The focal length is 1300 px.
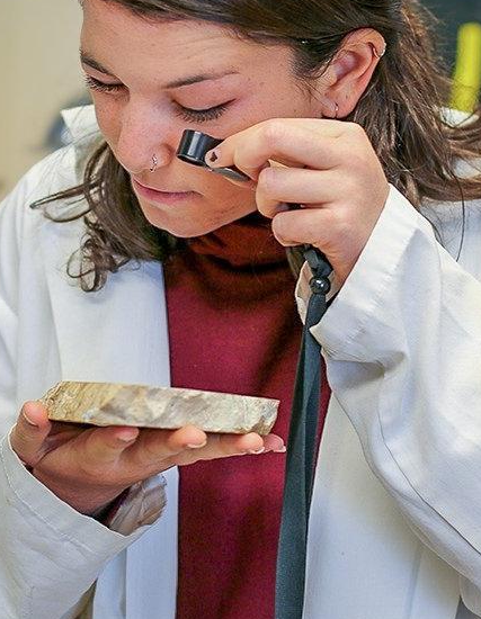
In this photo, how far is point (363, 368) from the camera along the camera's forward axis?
0.89m

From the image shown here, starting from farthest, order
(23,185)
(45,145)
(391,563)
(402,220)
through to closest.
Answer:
(45,145)
(23,185)
(391,563)
(402,220)

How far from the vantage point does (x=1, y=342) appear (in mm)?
1145

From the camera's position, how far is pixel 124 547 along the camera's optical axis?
0.98 meters

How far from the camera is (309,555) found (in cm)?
103

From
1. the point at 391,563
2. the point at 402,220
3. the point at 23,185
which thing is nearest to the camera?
the point at 402,220

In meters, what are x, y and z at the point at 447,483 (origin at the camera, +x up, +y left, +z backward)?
(-0.12, -0.14, -0.87)

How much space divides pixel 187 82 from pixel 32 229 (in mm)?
299

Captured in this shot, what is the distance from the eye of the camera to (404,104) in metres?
1.07

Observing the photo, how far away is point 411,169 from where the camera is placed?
106cm

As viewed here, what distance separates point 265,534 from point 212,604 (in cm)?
7

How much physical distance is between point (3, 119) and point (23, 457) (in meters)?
1.70

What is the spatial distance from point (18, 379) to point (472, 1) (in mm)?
1455

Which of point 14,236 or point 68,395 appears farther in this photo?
point 14,236

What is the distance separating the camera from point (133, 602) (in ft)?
3.46

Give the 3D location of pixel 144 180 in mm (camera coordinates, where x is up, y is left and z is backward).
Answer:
(98, 73, -992)

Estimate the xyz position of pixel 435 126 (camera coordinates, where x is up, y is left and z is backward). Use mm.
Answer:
(153, -163, -1079)

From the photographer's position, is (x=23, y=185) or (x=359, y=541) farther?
(x=23, y=185)

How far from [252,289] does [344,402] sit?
25 cm

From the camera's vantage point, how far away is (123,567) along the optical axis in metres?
1.07

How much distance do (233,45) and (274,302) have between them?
27 centimetres

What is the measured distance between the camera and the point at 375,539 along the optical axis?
1012 mm

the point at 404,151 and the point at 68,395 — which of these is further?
the point at 404,151
